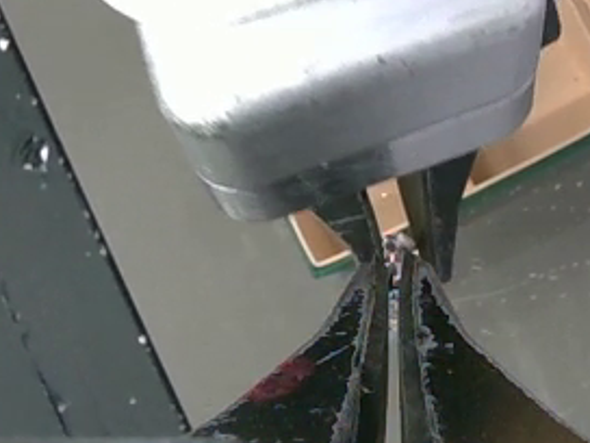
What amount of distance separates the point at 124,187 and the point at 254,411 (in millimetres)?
414

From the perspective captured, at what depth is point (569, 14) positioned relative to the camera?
1.265ft

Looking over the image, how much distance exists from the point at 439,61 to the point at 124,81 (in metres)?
0.424

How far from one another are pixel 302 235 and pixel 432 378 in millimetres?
309

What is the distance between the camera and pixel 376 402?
0.092 metres

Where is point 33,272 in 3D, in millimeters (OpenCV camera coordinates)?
(-142, 27, 497)

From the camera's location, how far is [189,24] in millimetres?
85

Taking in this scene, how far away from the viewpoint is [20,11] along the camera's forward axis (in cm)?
50.3

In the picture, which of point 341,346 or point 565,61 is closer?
point 341,346

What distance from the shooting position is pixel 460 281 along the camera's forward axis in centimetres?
44.8

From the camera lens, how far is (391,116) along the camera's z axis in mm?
92

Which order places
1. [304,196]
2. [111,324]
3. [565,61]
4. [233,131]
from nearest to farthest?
1. [233,131]
2. [304,196]
3. [565,61]
4. [111,324]

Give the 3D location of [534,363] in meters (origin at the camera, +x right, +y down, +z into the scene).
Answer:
(0.126, 0.075, 0.439)

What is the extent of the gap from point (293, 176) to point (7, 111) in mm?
437

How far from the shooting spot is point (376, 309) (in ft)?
0.388

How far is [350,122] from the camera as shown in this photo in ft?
0.297

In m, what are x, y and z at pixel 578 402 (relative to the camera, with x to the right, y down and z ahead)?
(0.148, 0.095, 0.434)

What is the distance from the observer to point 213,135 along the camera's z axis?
0.086 m

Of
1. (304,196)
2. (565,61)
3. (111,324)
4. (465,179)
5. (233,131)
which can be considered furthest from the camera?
(111,324)

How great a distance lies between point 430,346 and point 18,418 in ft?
1.429

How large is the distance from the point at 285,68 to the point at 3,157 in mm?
450

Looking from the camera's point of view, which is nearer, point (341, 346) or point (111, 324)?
point (341, 346)
